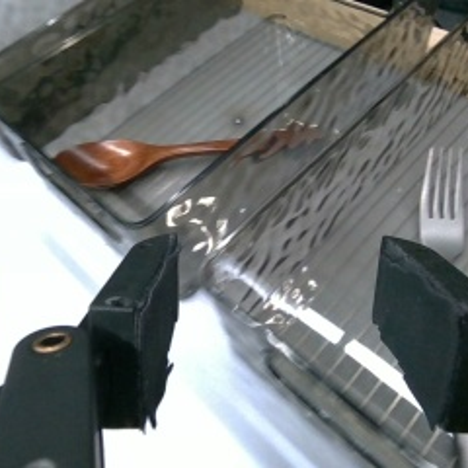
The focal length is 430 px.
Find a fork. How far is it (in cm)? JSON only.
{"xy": [441, 195], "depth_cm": 25.4}
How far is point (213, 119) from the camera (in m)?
0.316
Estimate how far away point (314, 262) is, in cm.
23.9
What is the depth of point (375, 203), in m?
0.257
